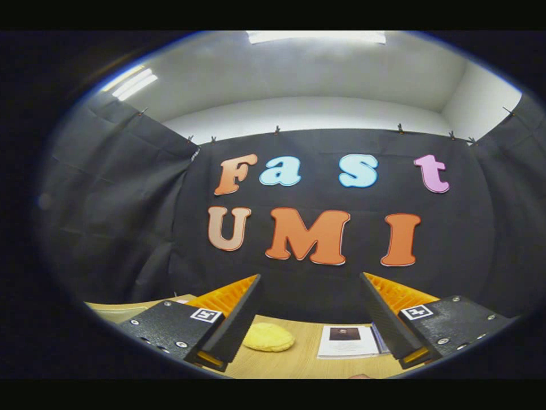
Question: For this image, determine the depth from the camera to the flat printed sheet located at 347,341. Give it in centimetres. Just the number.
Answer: 43

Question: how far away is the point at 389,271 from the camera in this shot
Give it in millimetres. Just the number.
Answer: 551

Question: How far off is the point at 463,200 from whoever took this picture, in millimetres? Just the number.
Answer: 456

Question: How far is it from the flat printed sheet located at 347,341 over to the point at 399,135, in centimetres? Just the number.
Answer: 99

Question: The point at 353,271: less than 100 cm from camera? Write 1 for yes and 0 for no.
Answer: 1

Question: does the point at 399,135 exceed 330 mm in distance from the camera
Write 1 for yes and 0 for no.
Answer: 1

